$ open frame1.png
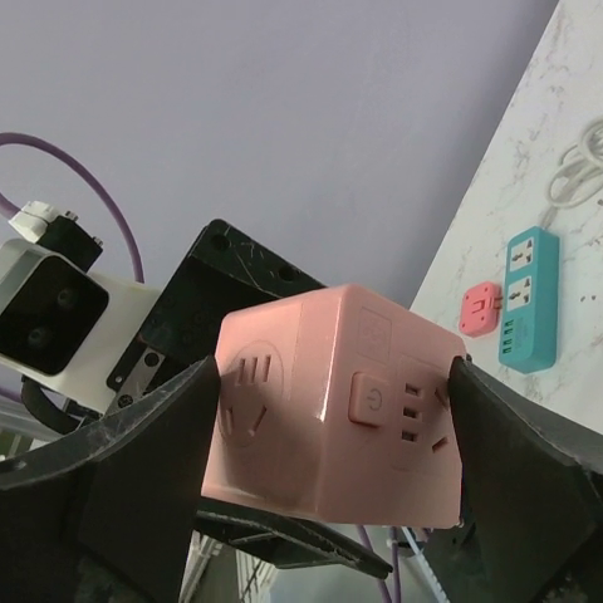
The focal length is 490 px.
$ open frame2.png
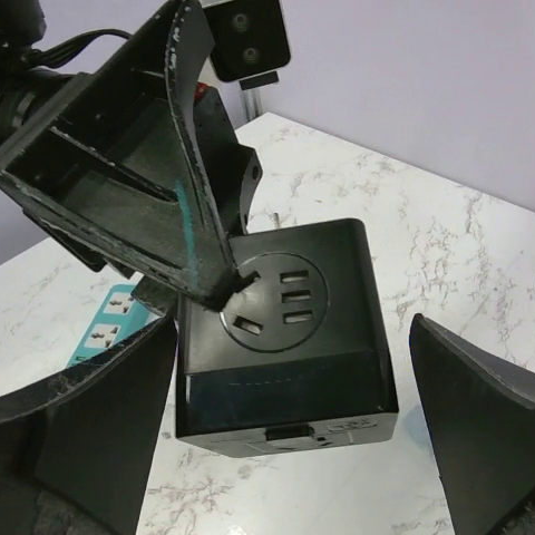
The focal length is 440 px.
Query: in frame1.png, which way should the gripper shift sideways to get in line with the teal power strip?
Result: right
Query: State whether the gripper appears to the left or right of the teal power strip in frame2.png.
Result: right
